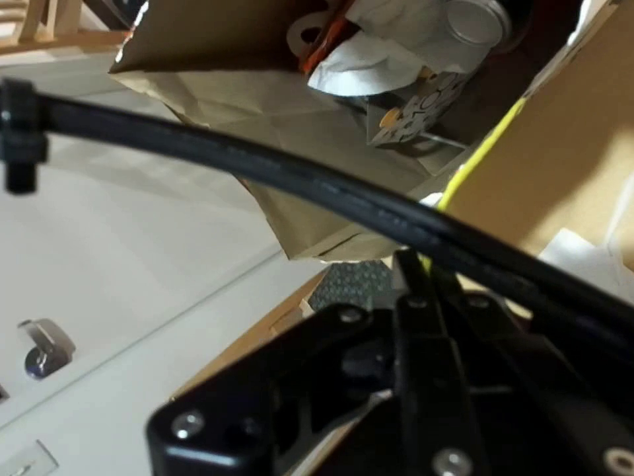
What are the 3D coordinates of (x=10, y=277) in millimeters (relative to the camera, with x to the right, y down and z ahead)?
(-769, 100, 1249)

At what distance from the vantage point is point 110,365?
3.693ft

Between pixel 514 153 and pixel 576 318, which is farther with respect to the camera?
pixel 514 153

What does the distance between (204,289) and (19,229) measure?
51.9 cm

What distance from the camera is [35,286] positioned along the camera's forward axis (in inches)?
49.52

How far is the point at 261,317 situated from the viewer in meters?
1.388

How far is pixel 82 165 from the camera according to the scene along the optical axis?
1595mm

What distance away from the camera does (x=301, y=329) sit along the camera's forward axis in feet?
0.381

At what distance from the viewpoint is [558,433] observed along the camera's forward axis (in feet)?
0.252

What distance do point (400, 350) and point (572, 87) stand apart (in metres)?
0.542

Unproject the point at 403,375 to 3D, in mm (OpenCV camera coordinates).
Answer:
(17, 26, 92)

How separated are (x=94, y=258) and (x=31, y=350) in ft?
1.019

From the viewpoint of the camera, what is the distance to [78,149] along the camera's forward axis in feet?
5.352

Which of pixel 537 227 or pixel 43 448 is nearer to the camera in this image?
pixel 537 227

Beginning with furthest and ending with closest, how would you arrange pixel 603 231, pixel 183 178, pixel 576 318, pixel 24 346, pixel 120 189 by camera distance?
pixel 183 178
pixel 120 189
pixel 24 346
pixel 603 231
pixel 576 318

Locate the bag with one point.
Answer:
(333,141)

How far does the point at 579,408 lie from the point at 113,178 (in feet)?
5.619

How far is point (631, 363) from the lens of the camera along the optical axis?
0.103 m
